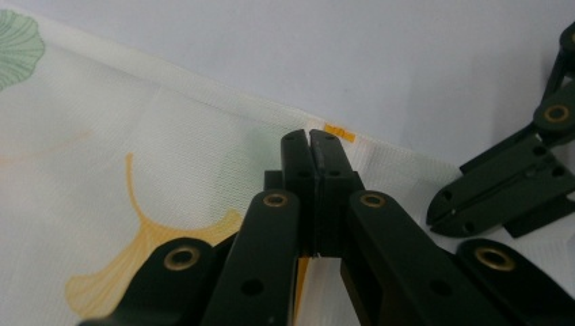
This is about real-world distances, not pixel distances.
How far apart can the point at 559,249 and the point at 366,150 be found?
0.08 metres

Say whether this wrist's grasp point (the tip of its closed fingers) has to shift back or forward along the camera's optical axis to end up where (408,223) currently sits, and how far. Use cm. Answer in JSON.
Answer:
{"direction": "back", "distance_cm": 4.8}

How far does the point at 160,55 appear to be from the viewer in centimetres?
13.3

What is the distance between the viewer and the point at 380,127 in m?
0.13

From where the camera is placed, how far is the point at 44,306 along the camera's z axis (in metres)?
0.09

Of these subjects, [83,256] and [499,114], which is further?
[499,114]

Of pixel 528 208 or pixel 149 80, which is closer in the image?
pixel 528 208

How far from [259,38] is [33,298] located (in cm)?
13.2

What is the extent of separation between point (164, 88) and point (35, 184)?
5.9 centimetres

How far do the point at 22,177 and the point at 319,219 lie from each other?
10.9cm

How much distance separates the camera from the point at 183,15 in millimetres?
144

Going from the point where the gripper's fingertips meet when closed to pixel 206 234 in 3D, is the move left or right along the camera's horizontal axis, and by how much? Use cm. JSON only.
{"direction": "left", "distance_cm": 3.8}

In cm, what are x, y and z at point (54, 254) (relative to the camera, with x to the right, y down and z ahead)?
(-7.7, 3.0, 9.7)

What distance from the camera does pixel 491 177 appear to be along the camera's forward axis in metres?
0.09

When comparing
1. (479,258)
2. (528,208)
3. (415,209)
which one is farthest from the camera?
(415,209)

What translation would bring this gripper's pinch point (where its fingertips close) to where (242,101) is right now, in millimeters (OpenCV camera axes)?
(-29, -29, 15)

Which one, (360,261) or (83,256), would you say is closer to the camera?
(360,261)

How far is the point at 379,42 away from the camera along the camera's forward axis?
0.15 metres

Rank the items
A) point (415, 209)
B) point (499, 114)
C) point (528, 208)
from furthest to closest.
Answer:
1. point (499, 114)
2. point (415, 209)
3. point (528, 208)

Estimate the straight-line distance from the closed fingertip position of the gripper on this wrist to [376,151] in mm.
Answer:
29

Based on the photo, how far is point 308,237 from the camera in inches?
3.13

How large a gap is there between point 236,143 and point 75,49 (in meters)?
0.09

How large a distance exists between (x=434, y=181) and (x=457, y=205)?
2.2cm

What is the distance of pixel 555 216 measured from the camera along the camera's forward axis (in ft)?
0.28

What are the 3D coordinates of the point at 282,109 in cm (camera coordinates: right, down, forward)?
(-0.2, -2.3, 12.6)

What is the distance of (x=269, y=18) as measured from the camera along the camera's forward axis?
0.15m

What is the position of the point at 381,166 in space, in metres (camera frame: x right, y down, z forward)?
(0.038, 0.001, 0.118)
